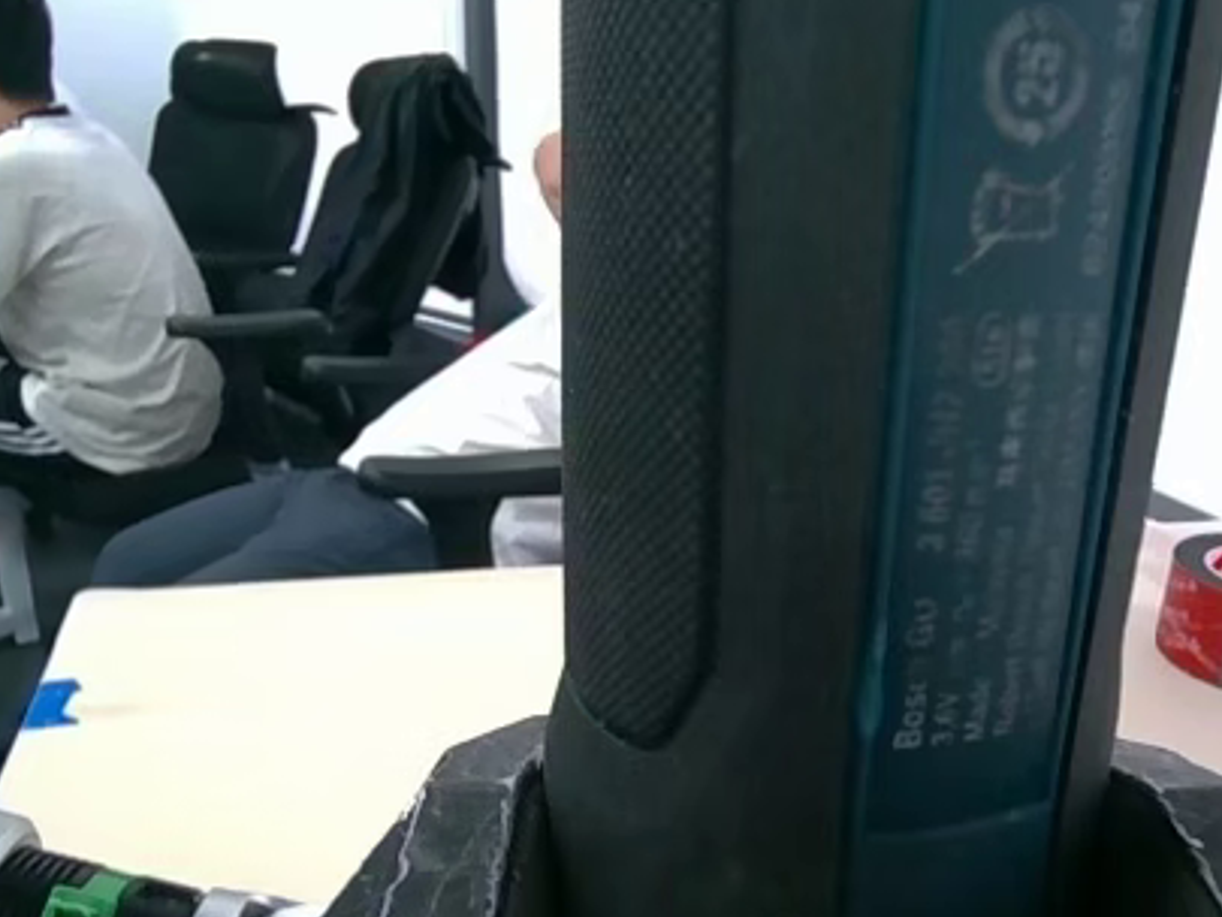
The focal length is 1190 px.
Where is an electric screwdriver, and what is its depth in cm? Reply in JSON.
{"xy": [864, 134], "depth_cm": 5.3}
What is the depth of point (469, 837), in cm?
6.9
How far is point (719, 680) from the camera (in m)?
0.062
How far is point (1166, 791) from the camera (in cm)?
7.2
